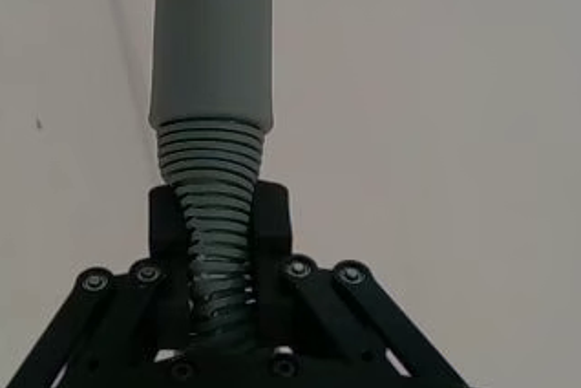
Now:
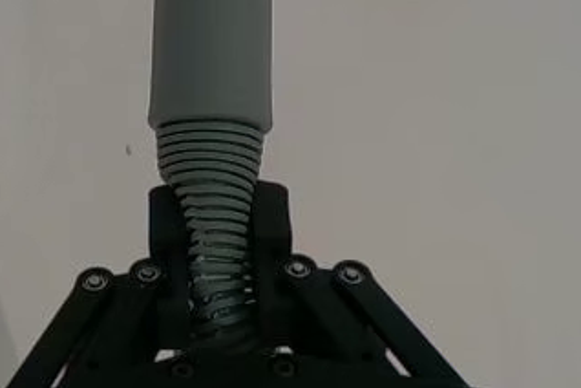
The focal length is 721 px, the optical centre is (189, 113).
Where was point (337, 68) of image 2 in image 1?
hidden
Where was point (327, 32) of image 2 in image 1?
out of view
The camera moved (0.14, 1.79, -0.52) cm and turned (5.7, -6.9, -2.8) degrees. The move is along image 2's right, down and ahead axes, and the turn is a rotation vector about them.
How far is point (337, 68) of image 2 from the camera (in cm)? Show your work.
In image 1: hidden, so can't triangulate
Depth ≈ 51.5 cm
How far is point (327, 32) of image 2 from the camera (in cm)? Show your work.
In image 1: out of view, so can't triangulate
Depth ≈ 52.1 cm
